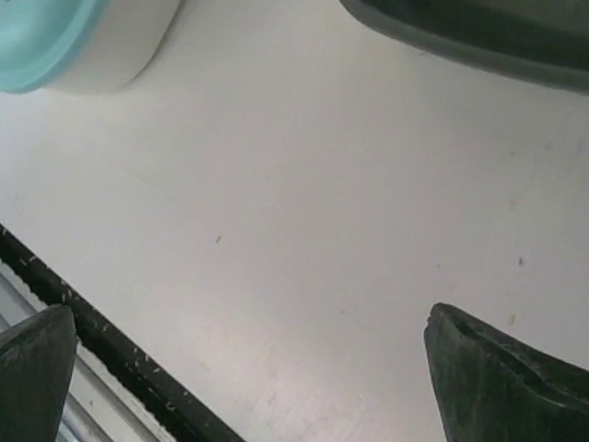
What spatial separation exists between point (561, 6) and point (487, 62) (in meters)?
0.08

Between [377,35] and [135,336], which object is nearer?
[377,35]

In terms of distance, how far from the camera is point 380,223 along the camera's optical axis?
361 millimetres

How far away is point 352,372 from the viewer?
353mm

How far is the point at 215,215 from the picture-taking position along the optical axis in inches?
16.44

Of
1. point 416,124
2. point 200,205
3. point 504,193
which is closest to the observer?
point 504,193

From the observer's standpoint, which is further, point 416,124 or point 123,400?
point 123,400

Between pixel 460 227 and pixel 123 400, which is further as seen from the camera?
pixel 123 400

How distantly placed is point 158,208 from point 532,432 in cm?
38.0

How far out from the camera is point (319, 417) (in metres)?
0.36

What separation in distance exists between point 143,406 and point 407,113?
27.7 centimetres

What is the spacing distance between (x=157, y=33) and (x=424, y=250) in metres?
0.26

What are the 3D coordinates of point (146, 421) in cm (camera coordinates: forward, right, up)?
(41.7, -10.9, -14.7)

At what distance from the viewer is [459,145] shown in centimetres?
34.7

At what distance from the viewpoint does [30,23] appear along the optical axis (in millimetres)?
374

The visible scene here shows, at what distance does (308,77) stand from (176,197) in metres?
0.13

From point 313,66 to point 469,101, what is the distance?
10.8 cm

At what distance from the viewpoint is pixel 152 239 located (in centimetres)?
44.1

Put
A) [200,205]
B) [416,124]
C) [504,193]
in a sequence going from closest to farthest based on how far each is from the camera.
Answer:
[504,193], [416,124], [200,205]

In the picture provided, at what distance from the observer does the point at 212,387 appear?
397 mm

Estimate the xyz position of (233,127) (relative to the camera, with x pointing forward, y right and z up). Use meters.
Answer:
(0.422, -0.044, 0.067)

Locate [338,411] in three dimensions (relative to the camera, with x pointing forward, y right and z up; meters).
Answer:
(0.353, 0.027, -0.116)

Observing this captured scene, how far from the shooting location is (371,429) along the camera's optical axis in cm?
34.3
